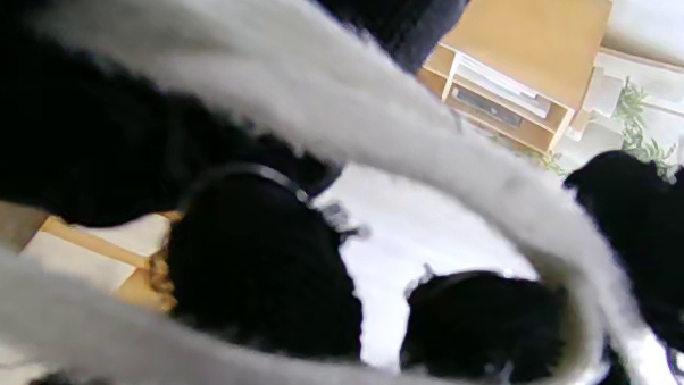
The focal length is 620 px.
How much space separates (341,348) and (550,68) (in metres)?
0.604

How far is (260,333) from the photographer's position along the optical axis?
0.074 meters

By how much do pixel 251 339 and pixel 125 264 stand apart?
1.208 feet

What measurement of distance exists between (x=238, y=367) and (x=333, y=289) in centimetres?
1.5

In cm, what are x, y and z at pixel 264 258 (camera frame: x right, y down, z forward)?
(-0.9, 0.8, 7.7)

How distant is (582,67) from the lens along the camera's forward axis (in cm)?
63.3

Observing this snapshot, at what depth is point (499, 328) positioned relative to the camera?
0.259 ft

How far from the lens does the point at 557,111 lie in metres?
0.620

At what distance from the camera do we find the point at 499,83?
622 mm

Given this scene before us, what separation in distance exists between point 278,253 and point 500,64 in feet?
1.909

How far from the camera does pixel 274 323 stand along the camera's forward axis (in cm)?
7.5

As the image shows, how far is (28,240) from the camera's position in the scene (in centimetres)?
41.3

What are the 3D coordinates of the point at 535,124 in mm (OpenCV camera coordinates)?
(195, -66, 622)

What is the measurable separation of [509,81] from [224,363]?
23.22 inches

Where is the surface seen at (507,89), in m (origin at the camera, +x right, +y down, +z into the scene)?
(0.165, -0.100, 0.622)

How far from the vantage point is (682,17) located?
676 mm

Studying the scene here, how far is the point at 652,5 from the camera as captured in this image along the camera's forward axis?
67.7 cm
